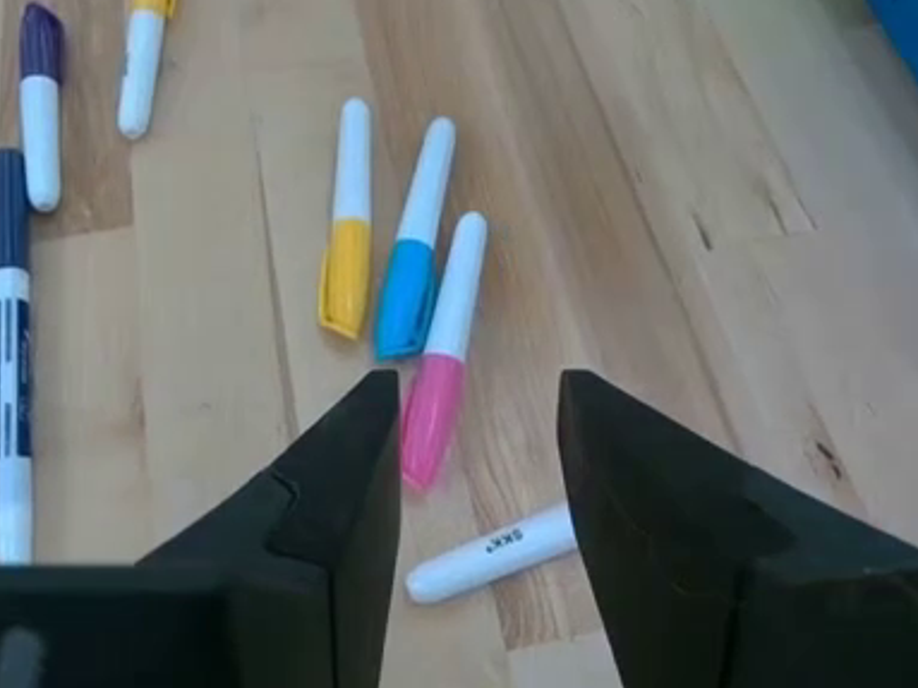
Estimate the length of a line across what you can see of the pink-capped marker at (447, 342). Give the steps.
Real span ≈ 8.5 cm
Endpoints: (414, 486), (477, 213)
Span in pixels = √((477 - 414)² + (486 - 213)²) = 280 px
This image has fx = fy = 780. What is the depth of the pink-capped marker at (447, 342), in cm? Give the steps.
Depth = focal length · real span / span in pixels = 780 · 8.5 / 280 = 23.7 cm
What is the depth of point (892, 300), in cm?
24.1
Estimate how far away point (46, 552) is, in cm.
20.9
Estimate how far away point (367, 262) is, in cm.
23.9
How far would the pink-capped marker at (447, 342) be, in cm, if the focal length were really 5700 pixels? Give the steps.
Depth = focal length · real span / span in pixels = 5700 · 8.5 / 280 = 173.0 cm
